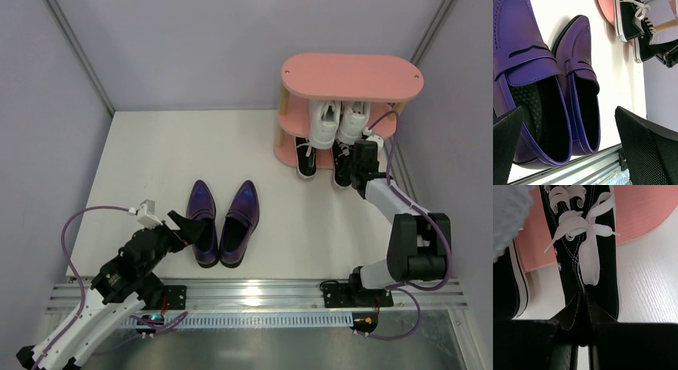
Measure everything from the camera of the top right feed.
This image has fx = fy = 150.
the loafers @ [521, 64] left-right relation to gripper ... left
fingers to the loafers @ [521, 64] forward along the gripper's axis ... 6 centimeters
